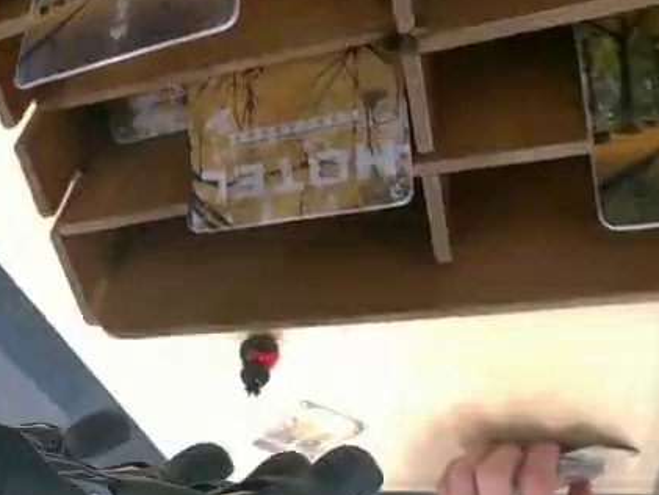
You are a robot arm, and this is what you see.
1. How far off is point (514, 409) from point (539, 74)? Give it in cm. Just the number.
32.2
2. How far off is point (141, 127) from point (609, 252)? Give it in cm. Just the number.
12.4
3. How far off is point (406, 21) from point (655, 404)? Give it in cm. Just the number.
36.3
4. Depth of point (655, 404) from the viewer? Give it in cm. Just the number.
42.9
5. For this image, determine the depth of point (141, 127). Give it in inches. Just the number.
7.5
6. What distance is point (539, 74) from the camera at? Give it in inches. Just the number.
6.4
